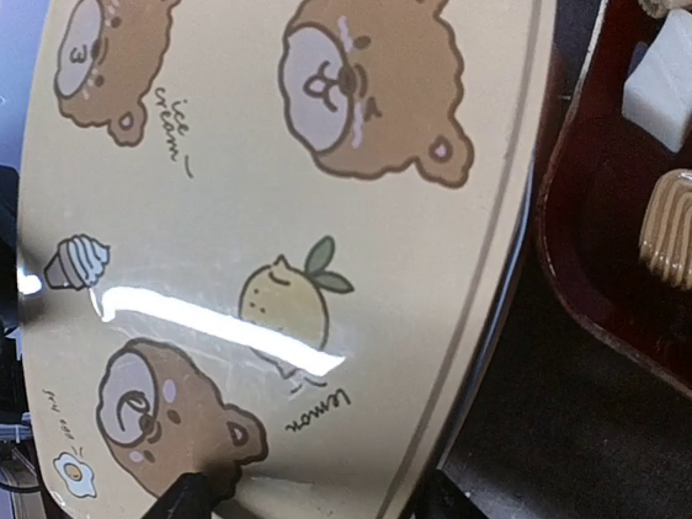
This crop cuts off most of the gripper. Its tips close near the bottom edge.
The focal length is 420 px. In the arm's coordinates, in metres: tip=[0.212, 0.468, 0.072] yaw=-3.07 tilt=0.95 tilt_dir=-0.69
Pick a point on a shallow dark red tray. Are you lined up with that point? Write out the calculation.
Shallow dark red tray: at (594, 285)
Going straight down, the gripper lands at: (310, 493)
Gap right in the image ≈ 0.059 m
Gap up in the image ≈ 0.048 m
Image right, in the arm's axes = (cos(yaw), sin(yaw)) = (cos(-3.07), sin(-3.07)) = (-0.997, -0.072)
Image up, in the arm's axes = (-sin(yaw), cos(yaw)) = (0.072, -0.997)
Move = gap right × image right + gap up × image up = 0.059 × (-0.997, -0.072) + 0.048 × (0.072, -0.997) = (-0.055, -0.052) m
Target = tip + move = (0.212, 0.468) + (-0.055, -0.052) = (0.157, 0.416) m
Length of the move = √((-0.055)² + (-0.052)²) = 0.076 m
Lined up (within 0.02 m)? 0.076 ≥ 0.02, so no
